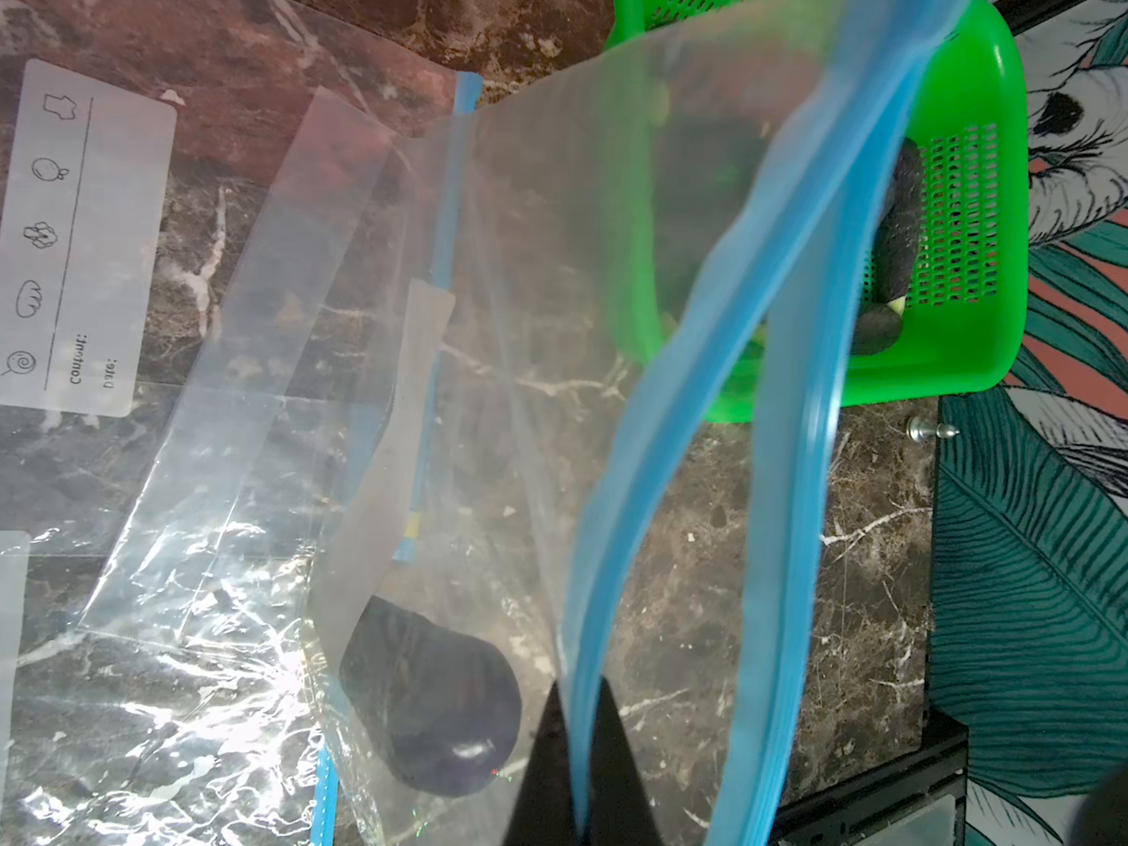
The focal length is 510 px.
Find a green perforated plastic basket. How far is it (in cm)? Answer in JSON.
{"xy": [957, 348], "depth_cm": 42.4}
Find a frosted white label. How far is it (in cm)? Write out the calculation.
Pixel: (96, 134)
Opposite edges: (49, 409), (103, 82)
Size in pixels = √((103 - 49)² + (409 - 82)²) = 331 px
Real size ≈ 13.9 cm
Depth = focal length · real size / size in pixels = 510 · 13.9 / 331 = 21.4 cm
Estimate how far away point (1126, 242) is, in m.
0.478
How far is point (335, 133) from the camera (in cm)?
27.4
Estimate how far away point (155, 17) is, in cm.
23.9
